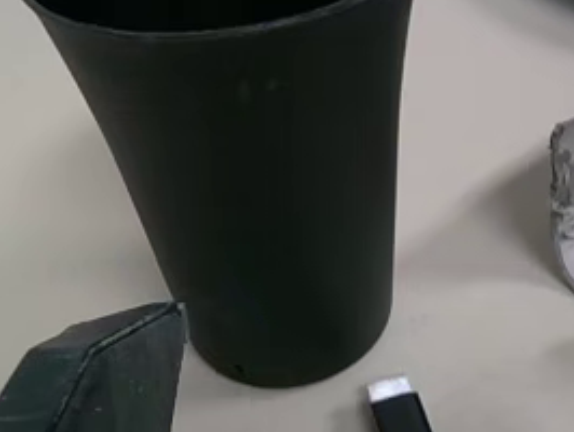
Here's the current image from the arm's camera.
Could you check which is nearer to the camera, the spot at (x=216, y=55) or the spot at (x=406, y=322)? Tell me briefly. Looks like the spot at (x=216, y=55).
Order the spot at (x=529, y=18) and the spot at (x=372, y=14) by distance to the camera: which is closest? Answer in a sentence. The spot at (x=372, y=14) is nearer.
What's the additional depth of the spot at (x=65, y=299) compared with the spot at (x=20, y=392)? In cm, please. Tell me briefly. 18.8 centimeters behind.
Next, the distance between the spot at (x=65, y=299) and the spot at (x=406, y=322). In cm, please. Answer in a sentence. The distance is about 10.3 centimeters.
